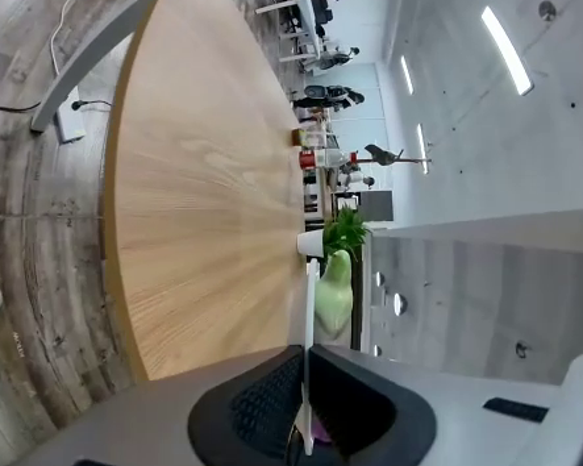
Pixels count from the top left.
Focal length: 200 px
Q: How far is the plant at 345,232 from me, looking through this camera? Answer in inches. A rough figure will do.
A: Along the camera's viewing axis, the plant at 345,232 is 26 in out.
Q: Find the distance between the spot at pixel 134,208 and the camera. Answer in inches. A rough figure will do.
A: The spot at pixel 134,208 lies at roughly 6 in from the camera.
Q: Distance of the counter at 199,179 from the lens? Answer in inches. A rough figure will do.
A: The scene depth at the counter at 199,179 is 9 in.
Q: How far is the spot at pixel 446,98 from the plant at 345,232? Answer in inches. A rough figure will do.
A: A straight line from the spot at pixel 446,98 to the plant at 345,232 would be 214 in long.
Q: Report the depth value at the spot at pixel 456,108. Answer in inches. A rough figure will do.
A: The depth of the spot at pixel 456,108 is 126 in.
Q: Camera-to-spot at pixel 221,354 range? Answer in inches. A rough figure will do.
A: Measured from the camera, the spot at pixel 221,354 is 10 in away.
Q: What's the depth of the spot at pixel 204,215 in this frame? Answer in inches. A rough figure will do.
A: From the viewpoint of this photo, the spot at pixel 204,215 is 10 in away.
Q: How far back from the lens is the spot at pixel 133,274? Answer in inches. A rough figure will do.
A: The depth of the spot at pixel 133,274 is 6 in.
